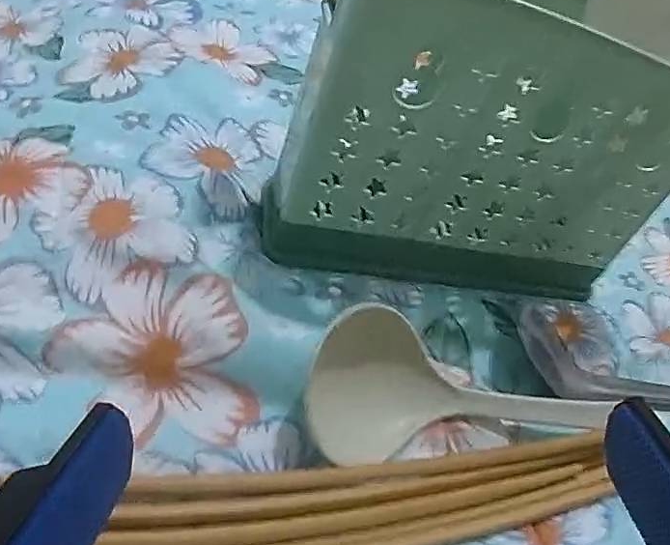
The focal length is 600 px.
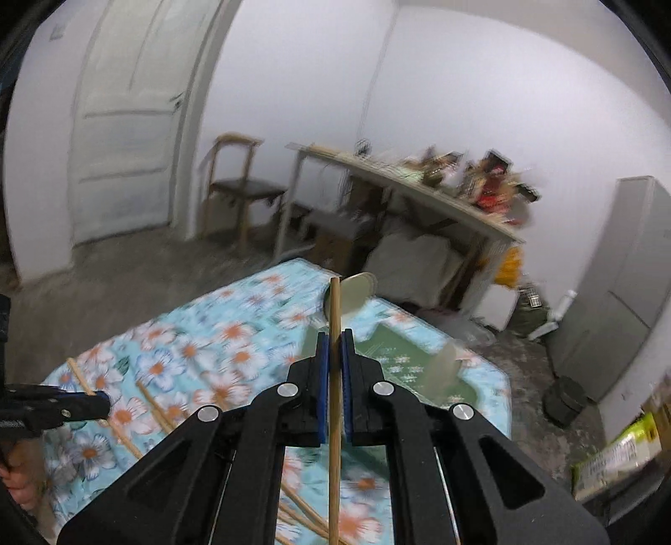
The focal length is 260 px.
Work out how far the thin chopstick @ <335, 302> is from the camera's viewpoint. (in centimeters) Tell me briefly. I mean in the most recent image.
The depth is 13.7 cm.
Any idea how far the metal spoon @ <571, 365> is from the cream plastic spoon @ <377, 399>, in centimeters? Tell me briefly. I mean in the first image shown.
Around 10.3 cm.
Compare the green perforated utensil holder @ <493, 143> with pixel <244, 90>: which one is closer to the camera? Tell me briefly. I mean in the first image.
It's the green perforated utensil holder @ <493, 143>.
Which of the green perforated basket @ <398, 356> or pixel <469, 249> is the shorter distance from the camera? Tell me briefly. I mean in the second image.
That's the green perforated basket @ <398, 356>.
